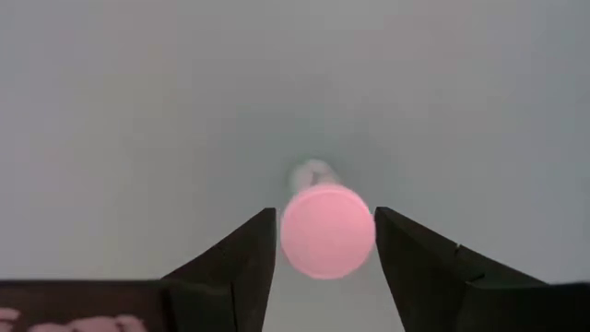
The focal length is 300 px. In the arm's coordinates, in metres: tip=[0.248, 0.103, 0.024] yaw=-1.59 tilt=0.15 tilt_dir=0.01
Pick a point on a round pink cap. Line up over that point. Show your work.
Round pink cap: at (326, 230)
Going straight down, the gripper lands at: (325, 218)
Gap right in the picture ≈ -0.002 m
Gap up in the picture ≈ 0.009 m (measured in the arm's xy plane; from this camera angle, the point appears below the landing spot)
Picture right, in the arm's axes = (cos(yaw), sin(yaw)) = (cos(-1.59), sin(-1.59)) = (-0.019, -1.000)
Picture up, in the arm's axes = (-sin(yaw), cos(yaw)) = (1.000, -0.019)
Move = gap right · picture right + gap up · picture up = -0.002 · (-0.019, -1.000) + 0.009 · (1.000, -0.019) = (0.009, 0.002) m
Target = tip + move = (0.248, 0.103) + (0.009, 0.002) = (0.257, 0.105) m
Distance to move = √(0.009² + 0.002²) = 0.009 m
Lined up before moving (within 0.02 m)? 0.009 < 0.02, so yes
